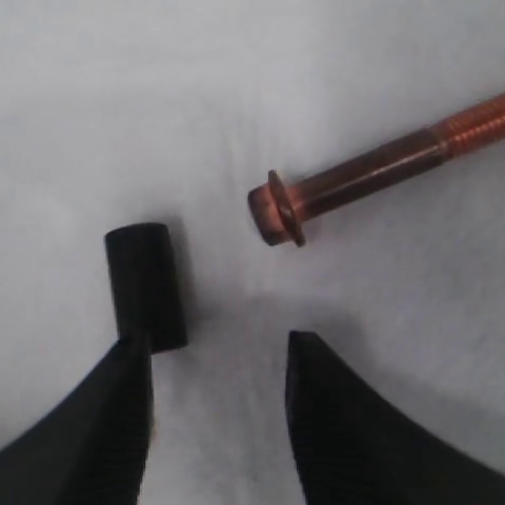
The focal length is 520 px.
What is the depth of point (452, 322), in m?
0.129
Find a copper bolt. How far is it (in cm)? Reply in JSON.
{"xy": [380, 167], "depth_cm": 13.2}
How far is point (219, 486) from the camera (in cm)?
14.2
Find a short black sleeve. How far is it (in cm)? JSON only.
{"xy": [147, 283], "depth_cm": 14.3}
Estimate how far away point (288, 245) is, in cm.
14.5
